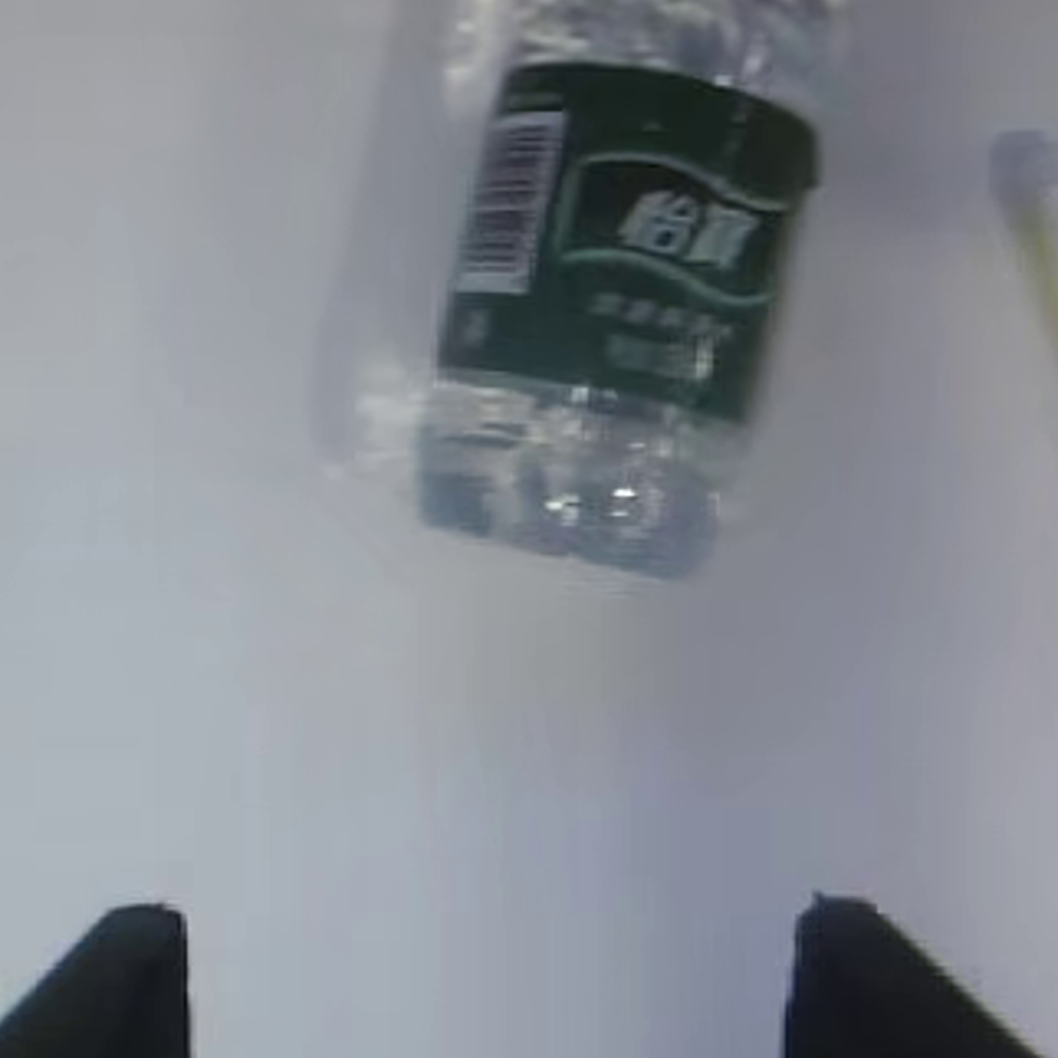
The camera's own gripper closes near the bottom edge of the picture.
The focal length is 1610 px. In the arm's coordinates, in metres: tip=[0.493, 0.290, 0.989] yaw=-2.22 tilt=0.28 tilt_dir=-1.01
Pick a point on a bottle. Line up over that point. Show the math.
Bottle: pixel (642, 182)
Spot straight below the gripper: (367, 642)
Error right in the image ≈ 0.043 m
Error up in the image ≈ 0.085 m
Image right, in the arm's axes = (cos(yaw), sin(yaw)) = (cos(-2.22), sin(-2.22)) = (-0.605, -0.797)
Image up, in the arm's axes = (-sin(yaw), cos(yaw)) = (0.797, -0.605)
Move = error right · image right + error up · image up = 0.043 · (-0.605, -0.797) + 0.085 · (0.797, -0.605) = (0.042, -0.086) m
New position = tip + move = (0.493, 0.290) + (0.042, -0.086) = (0.535, 0.204) m
Length of the move = √(0.042² + (-0.086)²) = 0.096 m
Lined up already (within 0.02 m)? 0.096 ≥ 0.02, so no
